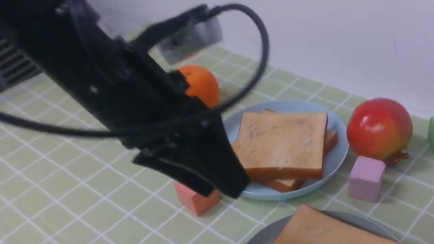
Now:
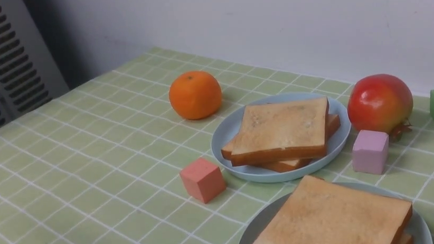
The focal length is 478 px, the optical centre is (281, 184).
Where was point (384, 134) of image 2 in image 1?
[381, 164]
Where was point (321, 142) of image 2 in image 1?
[318, 165]
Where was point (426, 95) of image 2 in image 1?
[425, 118]
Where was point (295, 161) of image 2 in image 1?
[291, 181]
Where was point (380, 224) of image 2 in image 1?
out of view
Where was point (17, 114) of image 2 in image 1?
[4, 85]
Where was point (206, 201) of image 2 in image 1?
[198, 214]
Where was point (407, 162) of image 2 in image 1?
[401, 192]
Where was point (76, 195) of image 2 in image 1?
[66, 192]
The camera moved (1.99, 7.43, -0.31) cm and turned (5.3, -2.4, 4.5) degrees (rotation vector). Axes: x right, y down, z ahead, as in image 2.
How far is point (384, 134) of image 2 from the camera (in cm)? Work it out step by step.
Same point in image 1: (381, 164)
Lens distortion: small
Without the rotation = (381, 164) rotated by (-5.3, 2.4, -4.5) degrees = (402, 200)
Parallax in y = 200 - 134 = 66 px
Pixels from centre = 200 - 184 = 16 px
Depth = (focal length × move down - pixels from centre × move ahead) / parallax = (478 × 7.43 - 16 × (-0.31)) / 66 = (3551.54 - (-4.96)) / 66 = 3556.5 / 66 = 53.9 cm
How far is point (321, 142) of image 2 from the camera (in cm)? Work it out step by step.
Same point in image 1: (318, 165)
Lens distortion: small
Without the rotation = (318, 165) rotated by (-5.3, 2.4, -4.5) degrees = (338, 206)
Parallax in y = 206 - 142 = 64 px
Pixels from centre = 206 - 184 = 22 px
Depth = (focal length × move down - pixels from centre × move ahead) / parallax = (478 × 7.43 - 22 × (-0.31)) / 64 = (3551.54 - (-6.82)) / 64 = 3558.36 / 64 = 55.6 cm
